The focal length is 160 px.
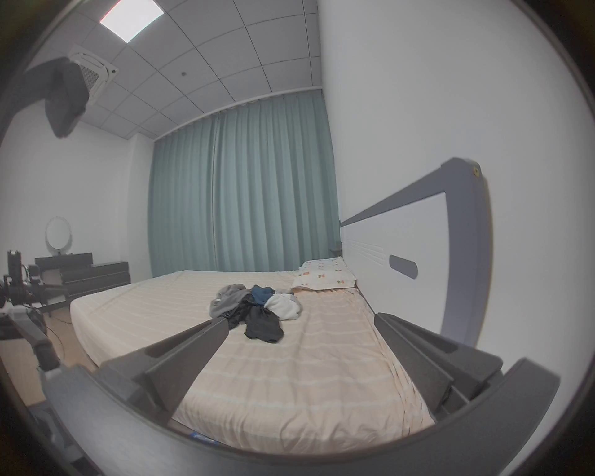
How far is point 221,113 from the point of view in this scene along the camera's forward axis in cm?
208.1

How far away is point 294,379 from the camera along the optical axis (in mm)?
326

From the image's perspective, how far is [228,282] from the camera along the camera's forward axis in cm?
130.4

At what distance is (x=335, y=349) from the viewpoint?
1.440ft

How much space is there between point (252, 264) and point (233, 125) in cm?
209.2

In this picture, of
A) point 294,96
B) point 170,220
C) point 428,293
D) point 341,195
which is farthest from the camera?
point 170,220

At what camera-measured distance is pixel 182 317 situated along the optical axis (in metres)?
0.653

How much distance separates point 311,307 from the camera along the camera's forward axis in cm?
76.5

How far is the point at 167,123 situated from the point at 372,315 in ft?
12.549

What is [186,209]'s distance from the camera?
7.199ft

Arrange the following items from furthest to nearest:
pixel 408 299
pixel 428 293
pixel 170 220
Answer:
pixel 170 220 → pixel 408 299 → pixel 428 293

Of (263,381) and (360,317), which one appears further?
(360,317)

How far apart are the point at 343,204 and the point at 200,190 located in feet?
6.738

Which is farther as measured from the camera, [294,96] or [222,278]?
[294,96]

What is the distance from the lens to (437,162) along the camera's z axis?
0.196 m

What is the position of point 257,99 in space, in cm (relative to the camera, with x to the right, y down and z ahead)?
(-61.3, -214.2, 197.4)

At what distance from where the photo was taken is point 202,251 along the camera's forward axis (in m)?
2.163

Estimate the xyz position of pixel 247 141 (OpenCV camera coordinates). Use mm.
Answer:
(-708, -1375, 2022)

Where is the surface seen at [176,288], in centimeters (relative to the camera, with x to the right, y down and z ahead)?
(-98.9, 41.1, 109.7)

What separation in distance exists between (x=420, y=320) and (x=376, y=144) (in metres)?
0.519

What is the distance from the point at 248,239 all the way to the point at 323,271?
130.1cm

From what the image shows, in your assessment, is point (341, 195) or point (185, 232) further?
point (185, 232)

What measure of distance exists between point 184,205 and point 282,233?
1.673m
